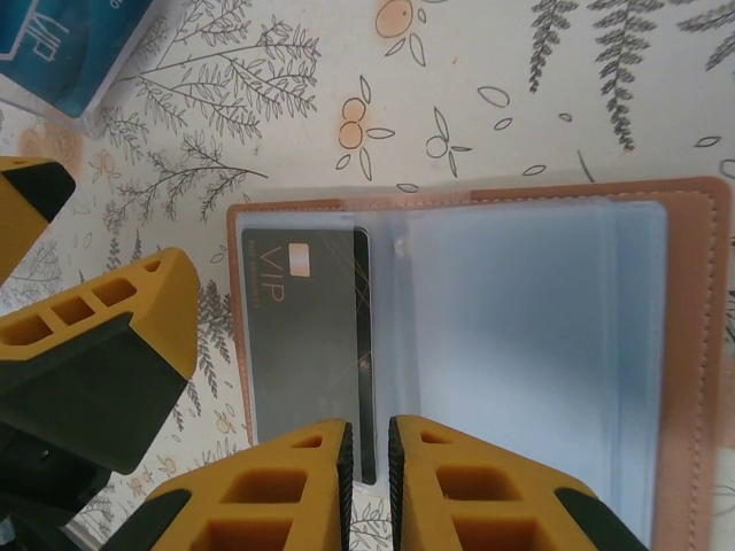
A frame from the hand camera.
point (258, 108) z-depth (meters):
0.17
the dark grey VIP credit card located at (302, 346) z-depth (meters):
0.16
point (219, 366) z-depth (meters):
0.20
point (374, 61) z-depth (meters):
0.14
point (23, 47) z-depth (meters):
0.19
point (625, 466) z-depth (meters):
0.11
